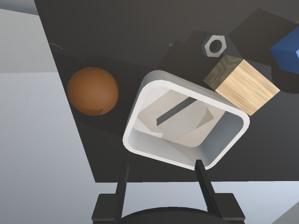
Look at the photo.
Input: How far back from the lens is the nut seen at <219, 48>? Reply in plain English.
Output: I'd say 19.0 centimetres.
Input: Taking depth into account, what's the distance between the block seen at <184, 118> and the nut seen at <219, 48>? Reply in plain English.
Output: roughly 11.2 centimetres
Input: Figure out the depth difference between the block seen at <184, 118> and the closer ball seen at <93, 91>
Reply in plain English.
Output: It's 6.1 centimetres deeper.
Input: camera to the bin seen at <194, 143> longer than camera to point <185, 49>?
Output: Yep.
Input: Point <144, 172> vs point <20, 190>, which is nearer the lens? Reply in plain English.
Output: Should be point <144, 172>.
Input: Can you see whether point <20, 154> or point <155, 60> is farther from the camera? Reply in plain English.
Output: That's point <20, 154>.
